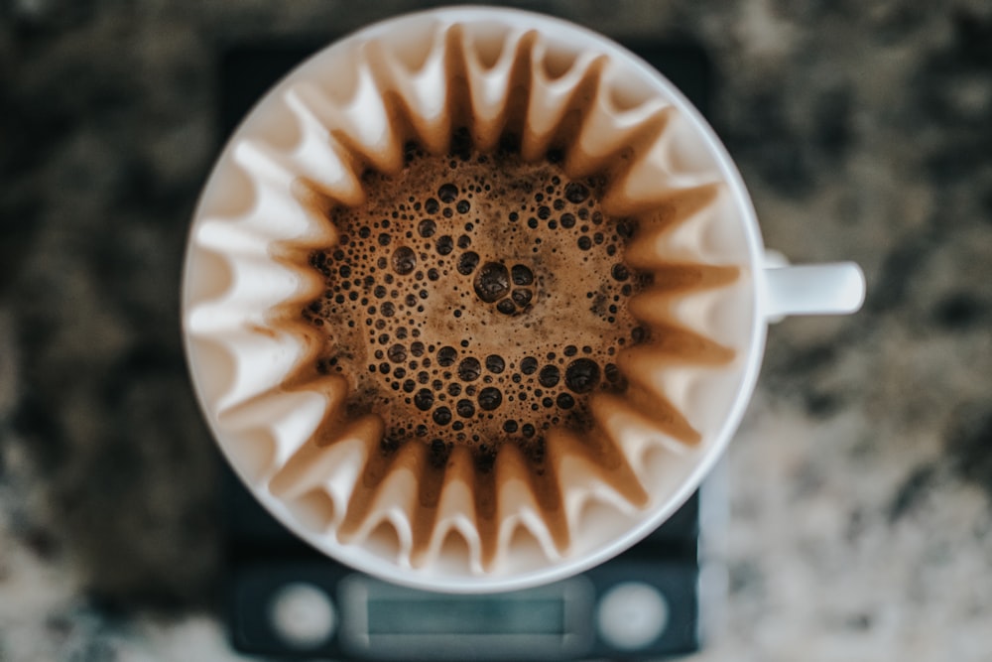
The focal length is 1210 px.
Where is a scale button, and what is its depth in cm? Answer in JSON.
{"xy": [632, 615], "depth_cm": 29.9}
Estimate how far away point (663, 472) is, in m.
0.258
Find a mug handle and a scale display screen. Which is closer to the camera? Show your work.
Mug handle: pixel (810, 288), depth ≈ 24.8 cm
Scale display screen: pixel (466, 615), depth ≈ 30.2 cm
Depths: 24.8 < 30.2
Closer to the camera: mug handle
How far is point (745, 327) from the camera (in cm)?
25.2
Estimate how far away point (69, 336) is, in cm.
33.0
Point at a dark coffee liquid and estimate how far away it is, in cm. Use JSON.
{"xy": [475, 300], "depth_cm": 30.1}
